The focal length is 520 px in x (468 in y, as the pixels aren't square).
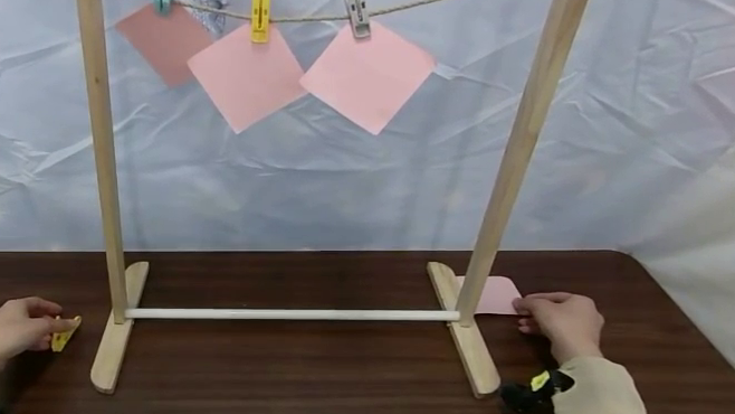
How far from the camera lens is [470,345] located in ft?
2.082

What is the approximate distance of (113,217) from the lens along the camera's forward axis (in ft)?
1.624

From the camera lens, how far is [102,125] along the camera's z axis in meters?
0.427

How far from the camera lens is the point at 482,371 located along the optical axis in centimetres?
60.6

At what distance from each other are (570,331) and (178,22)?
0.508 metres

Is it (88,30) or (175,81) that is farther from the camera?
(175,81)

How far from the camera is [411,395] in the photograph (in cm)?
58.2

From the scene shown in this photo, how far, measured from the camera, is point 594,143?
696 mm

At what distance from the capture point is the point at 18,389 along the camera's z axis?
0.508 meters

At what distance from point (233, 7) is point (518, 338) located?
1.726ft

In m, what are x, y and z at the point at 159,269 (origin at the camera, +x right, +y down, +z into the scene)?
(-0.292, 0.098, 0.691)

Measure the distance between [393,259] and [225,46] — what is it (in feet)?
1.557

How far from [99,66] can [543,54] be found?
35.3 centimetres

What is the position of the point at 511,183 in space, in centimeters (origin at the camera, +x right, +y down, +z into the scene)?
(12.7, -2.3, 51.6)

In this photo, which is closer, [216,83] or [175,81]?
[216,83]

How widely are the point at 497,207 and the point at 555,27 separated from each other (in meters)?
0.186

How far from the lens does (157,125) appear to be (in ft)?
1.788

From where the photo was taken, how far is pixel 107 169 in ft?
1.506

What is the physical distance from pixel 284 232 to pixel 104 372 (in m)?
0.311

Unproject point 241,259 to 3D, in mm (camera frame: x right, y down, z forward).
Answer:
(-183, 85, 742)
